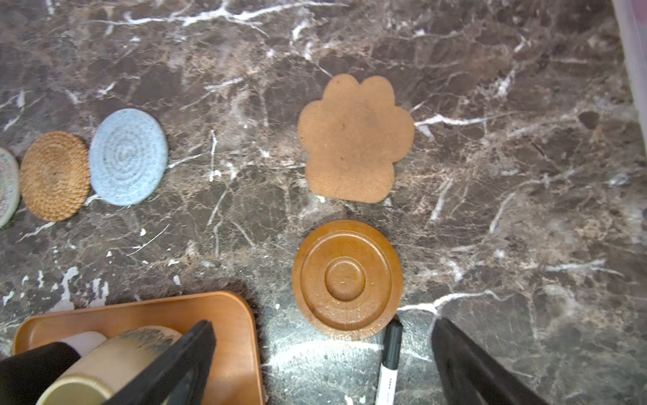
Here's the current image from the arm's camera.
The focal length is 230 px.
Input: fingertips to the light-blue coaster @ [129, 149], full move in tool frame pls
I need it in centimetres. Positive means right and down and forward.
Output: (-22.4, -1.9, +20.6)
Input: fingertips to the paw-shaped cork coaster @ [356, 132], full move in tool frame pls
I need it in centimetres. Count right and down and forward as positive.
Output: (+3.8, -4.3, +17.3)
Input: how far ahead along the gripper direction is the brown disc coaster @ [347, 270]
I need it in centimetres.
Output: 11.3
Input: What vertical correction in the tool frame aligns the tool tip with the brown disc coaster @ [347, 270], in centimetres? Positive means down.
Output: +7.3
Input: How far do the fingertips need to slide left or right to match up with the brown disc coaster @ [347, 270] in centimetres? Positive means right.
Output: +2.8
